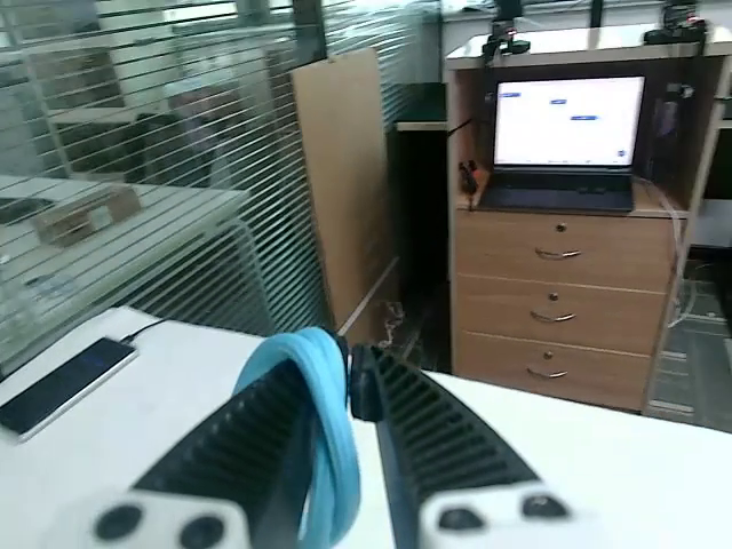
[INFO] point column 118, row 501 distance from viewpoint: 7.7 cm
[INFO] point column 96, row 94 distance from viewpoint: 75.8 cm
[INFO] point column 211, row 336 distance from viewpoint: 68.0 cm
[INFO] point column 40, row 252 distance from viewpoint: 71.4 cm
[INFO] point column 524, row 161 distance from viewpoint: 136.6 cm
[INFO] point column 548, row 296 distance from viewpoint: 130.5 cm
